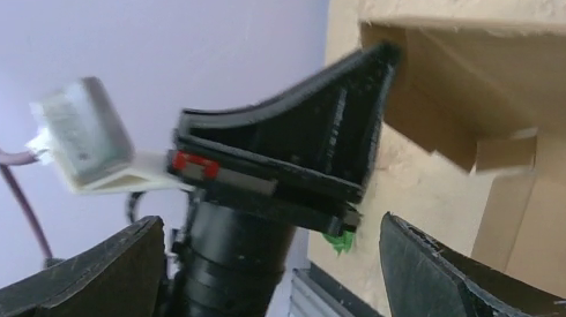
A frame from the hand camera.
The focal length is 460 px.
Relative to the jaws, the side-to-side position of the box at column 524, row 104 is 5.8 inches right.
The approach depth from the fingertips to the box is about 4.6 inches.
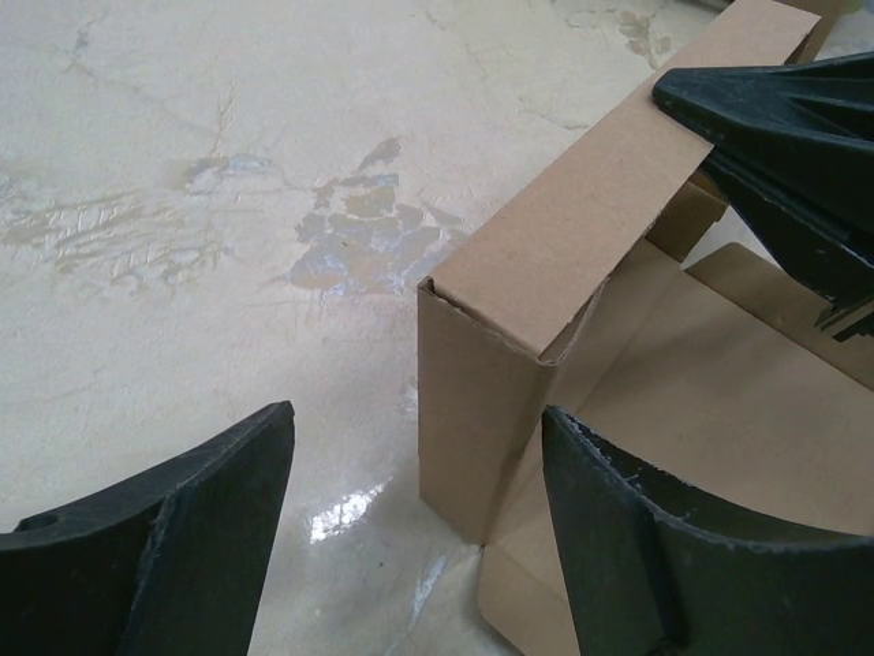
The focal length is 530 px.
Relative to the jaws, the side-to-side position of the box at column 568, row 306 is 1.3 inches right.
